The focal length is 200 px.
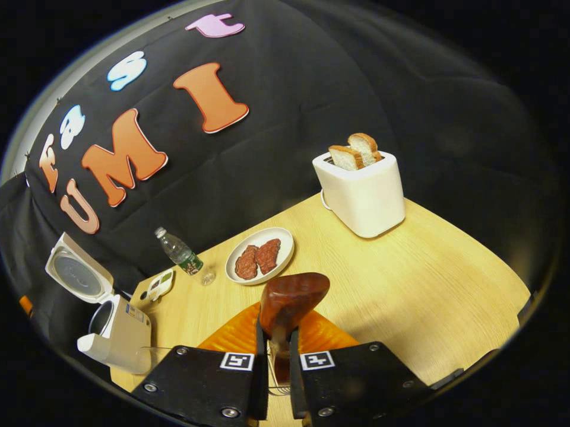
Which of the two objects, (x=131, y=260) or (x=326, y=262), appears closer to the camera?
(x=326, y=262)

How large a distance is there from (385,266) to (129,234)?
0.937 meters

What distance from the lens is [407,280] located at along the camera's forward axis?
24.3 cm

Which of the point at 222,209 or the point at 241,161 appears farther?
the point at 222,209

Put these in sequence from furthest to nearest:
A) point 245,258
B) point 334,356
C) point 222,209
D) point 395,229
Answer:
point 222,209
point 245,258
point 395,229
point 334,356

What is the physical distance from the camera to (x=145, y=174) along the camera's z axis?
539 millimetres

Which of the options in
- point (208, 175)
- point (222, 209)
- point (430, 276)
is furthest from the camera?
point (222, 209)

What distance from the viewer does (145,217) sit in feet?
2.025

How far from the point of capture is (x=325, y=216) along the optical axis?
0.522m

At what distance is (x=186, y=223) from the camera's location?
2.185 feet

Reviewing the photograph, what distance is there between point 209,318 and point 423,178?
87.3 centimetres

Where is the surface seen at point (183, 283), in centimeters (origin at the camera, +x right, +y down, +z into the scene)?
(-35.0, 27.6, 55.1)

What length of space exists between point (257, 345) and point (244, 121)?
0.629 m

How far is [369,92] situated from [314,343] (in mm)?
786

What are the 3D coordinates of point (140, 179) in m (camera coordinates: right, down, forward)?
(-0.532, -0.148, 0.542)

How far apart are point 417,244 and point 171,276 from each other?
77.3 cm

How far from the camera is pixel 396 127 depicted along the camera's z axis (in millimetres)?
545

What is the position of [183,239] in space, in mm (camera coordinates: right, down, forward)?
(-417, 123, 698)

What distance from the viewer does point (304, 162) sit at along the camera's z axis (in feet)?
2.078

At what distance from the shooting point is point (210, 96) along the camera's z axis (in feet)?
1.534

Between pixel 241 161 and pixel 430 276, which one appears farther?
pixel 241 161

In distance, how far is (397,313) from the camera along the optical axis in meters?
0.205

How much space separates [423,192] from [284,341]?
794 mm
